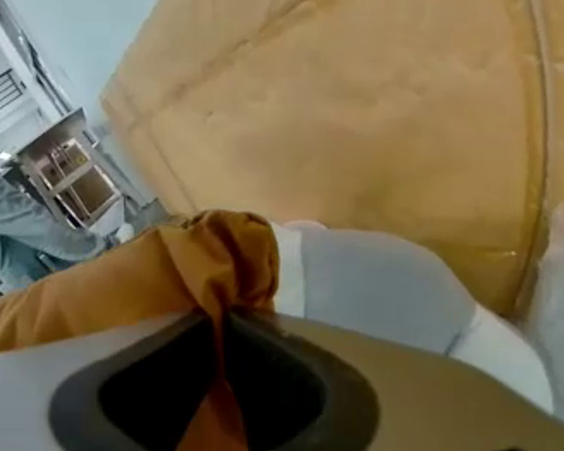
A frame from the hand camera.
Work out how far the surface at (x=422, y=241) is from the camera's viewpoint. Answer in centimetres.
58.9 centimetres

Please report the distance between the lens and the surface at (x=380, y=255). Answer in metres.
0.368 metres

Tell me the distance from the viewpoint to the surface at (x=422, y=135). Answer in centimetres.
42.5 centimetres

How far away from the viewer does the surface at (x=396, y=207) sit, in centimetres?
56.8 centimetres

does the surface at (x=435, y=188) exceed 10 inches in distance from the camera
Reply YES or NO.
YES

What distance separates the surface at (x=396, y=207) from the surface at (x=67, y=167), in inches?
102.6 inches

